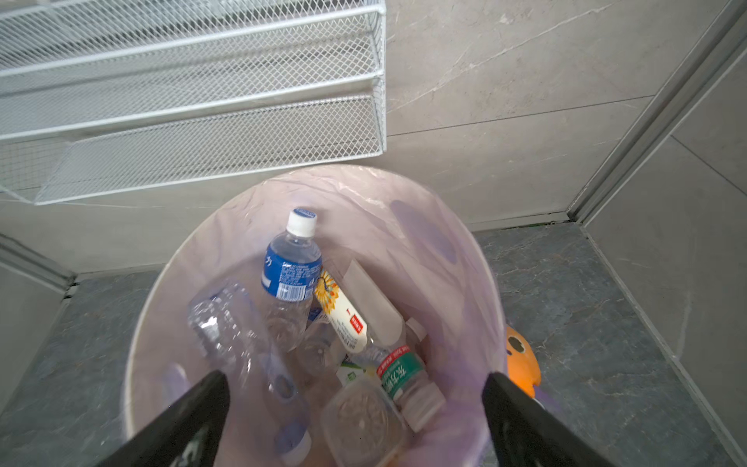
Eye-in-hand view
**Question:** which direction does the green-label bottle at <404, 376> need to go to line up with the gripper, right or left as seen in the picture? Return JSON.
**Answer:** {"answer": "left"}

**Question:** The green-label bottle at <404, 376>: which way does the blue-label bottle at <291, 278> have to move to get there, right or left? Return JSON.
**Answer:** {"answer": "right"}

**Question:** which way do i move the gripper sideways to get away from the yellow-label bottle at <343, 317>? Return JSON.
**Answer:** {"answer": "right"}

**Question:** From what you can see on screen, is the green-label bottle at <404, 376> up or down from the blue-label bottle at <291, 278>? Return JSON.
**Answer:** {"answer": "down"}

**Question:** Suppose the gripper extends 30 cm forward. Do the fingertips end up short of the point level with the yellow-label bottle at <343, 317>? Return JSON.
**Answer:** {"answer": false}

